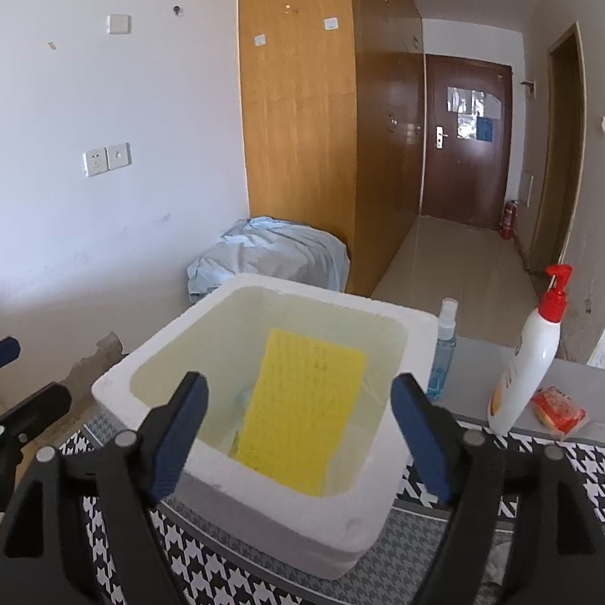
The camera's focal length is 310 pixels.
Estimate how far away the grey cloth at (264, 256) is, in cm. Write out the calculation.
Real size ≈ 68.0 cm
Edge pixels: (193, 262), (346, 250)
Size in pixels = √((346 - 193)² + (262 - 250)²) = 153 px
Distance = focal length × real size / size in pixels = 310 × 68.0 / 153 = 137.8 cm
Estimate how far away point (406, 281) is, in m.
2.094
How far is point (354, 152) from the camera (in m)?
1.177
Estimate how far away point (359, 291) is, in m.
1.677
